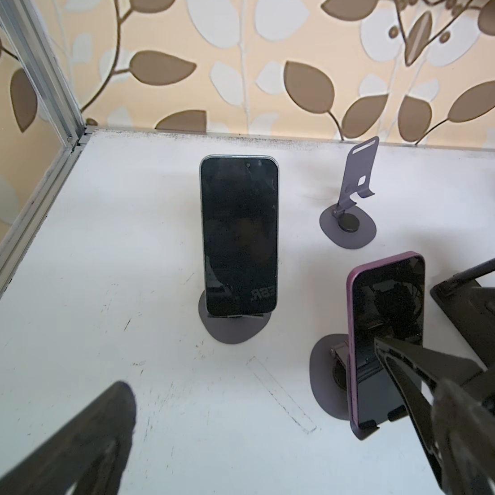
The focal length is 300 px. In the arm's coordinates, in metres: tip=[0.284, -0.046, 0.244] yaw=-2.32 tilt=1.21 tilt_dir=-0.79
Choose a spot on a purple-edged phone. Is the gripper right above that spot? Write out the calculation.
Purple-edged phone: at (386, 282)
Where the gripper would land: (251, 480)
Error right in the image ~ 0.093 m
Error up in the image ~ 0.103 m
Image right, in the arm's axes = (cos(yaw), sin(yaw)) = (cos(-2.32), sin(-2.32)) = (-0.681, -0.732)
Image up, in the arm's axes = (-sin(yaw), cos(yaw)) = (0.732, -0.681)
Move = error right * image right + error up * image up = 0.093 * (-0.681, -0.732) + 0.103 * (0.732, -0.681) = (0.012, -0.138) m
New position = tip + move = (0.284, -0.046) + (0.012, -0.138) = (0.296, -0.184) m
Distance to move = sqrt(0.012**2 + (-0.138)**2) = 0.139 m
Lined up (within 0.02 m)? 0.139 >= 0.02, so no
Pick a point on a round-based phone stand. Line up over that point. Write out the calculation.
Round-based phone stand: at (329, 376)
Where the gripper would land: (251, 480)
Error right in the image ~ 0.078 m
Error up in the image ~ 0.082 m
Image right, in the arm's axes = (cos(yaw), sin(yaw)) = (cos(-2.32), sin(-2.32)) = (-0.681, -0.732)
Image up, in the arm's axes = (-sin(yaw), cos(yaw)) = (0.732, -0.681)
Move = error right * image right + error up * image up = 0.078 * (-0.681, -0.732) + 0.082 * (0.732, -0.681) = (0.007, -0.113) m
New position = tip + move = (0.284, -0.046) + (0.007, -0.113) = (0.291, -0.159) m
Distance to move = sqrt(0.007**2 + (-0.113)**2) = 0.113 m
Lined up already (within 0.02 m)? 0.113 >= 0.02, so no
